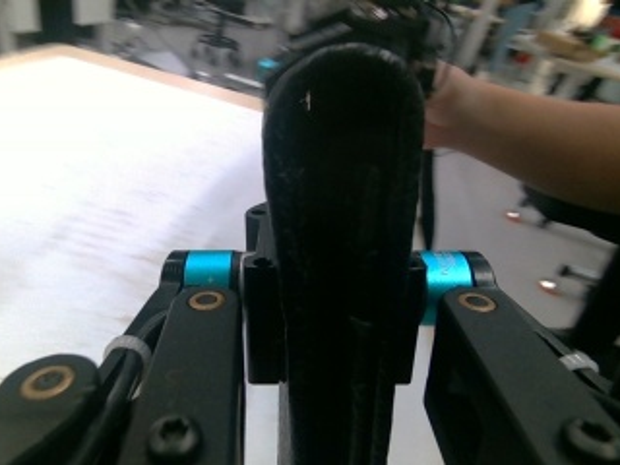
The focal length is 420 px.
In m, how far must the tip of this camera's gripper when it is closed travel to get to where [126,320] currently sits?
0.167

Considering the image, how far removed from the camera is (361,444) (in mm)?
84

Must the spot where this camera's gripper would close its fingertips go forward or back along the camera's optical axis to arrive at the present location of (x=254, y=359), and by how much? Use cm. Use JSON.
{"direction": "back", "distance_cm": 2.5}

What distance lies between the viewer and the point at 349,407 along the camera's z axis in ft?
0.269

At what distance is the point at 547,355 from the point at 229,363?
0.048 m

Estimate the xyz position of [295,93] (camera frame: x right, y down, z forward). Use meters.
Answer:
(-0.002, -0.022, 0.065)

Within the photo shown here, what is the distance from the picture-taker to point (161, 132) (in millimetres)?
443

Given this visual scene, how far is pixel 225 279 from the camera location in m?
0.091

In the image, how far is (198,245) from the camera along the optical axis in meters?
0.306

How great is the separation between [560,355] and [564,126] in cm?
35.9

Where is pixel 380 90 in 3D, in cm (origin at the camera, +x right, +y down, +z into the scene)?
(1.1, -2.2, 6.5)

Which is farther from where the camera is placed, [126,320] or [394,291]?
[126,320]

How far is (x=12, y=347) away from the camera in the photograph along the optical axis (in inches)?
7.86

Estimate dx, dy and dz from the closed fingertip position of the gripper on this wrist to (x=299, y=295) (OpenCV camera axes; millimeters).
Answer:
(-4, 5, -37)

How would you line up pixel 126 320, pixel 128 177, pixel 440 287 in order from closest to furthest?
pixel 440 287 → pixel 126 320 → pixel 128 177

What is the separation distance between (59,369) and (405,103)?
6.7 cm

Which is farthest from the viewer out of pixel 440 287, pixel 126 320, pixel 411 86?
pixel 126 320

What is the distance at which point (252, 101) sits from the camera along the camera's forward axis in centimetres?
63.8

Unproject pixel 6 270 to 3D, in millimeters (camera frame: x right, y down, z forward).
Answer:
(-182, 23, 237)

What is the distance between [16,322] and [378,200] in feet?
0.740

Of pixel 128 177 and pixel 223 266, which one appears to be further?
pixel 128 177

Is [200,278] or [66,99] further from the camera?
[66,99]

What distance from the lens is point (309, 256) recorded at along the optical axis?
0.242ft

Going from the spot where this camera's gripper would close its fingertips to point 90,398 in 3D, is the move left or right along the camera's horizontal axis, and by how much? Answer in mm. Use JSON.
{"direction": "left", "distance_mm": 33}

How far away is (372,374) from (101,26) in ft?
8.591

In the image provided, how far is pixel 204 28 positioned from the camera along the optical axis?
2.796m

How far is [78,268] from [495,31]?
308.0 cm
